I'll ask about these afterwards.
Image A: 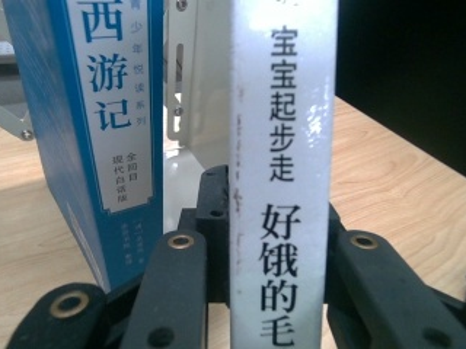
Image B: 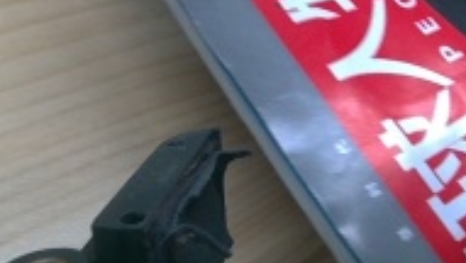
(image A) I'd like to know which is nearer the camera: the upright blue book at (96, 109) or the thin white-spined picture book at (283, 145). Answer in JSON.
{"result": "thin white-spined picture book"}

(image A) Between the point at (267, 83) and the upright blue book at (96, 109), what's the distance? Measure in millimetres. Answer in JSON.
{"result_mm": 56}

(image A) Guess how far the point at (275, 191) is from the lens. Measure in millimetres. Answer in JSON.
{"result_mm": 65}

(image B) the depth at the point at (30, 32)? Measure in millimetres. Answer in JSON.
{"result_mm": 183}

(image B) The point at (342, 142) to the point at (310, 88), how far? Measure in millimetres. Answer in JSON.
{"result_mm": 15}

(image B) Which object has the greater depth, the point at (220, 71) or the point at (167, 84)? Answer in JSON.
{"result": "point at (167, 84)"}

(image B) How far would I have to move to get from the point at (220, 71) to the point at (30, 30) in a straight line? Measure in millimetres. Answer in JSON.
{"result_mm": 105}

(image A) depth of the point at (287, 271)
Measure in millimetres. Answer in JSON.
{"result_mm": 68}

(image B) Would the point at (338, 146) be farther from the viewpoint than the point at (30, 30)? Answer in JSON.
{"result": false}

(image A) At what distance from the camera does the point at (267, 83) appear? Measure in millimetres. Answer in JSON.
{"result_mm": 61}

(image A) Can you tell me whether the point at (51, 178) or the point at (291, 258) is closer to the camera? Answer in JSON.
{"result": "point at (291, 258)"}

